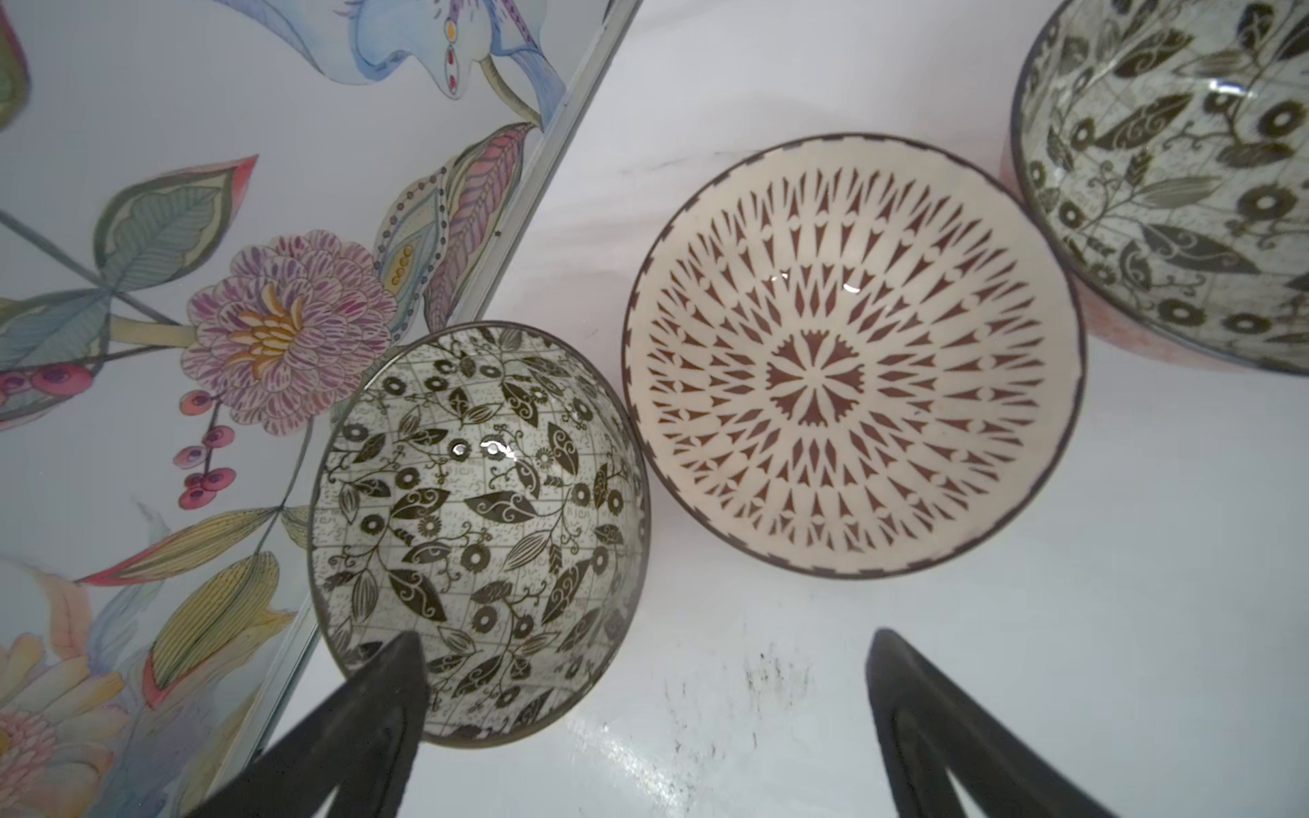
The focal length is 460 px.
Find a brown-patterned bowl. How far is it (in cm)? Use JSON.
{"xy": [852, 333], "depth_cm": 16.2}
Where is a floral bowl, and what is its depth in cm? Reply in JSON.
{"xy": [479, 523], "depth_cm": 18.8}
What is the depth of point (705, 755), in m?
0.16
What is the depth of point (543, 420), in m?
0.18
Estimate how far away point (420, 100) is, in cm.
22.4
